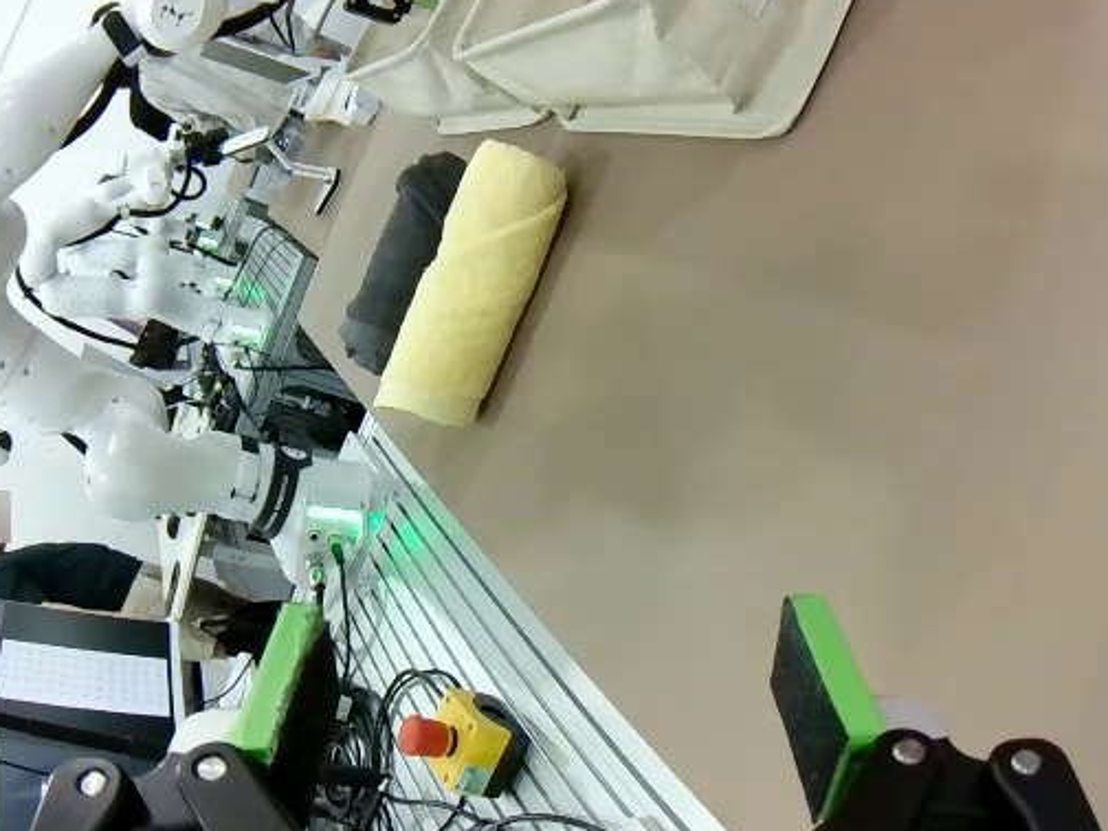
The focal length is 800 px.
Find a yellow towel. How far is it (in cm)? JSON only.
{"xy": [473, 280], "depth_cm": 56.5}
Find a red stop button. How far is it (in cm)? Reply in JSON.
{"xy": [442, 735], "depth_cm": 65.8}
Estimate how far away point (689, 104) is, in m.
0.451
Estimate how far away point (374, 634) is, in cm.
97.3
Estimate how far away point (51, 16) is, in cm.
383.0
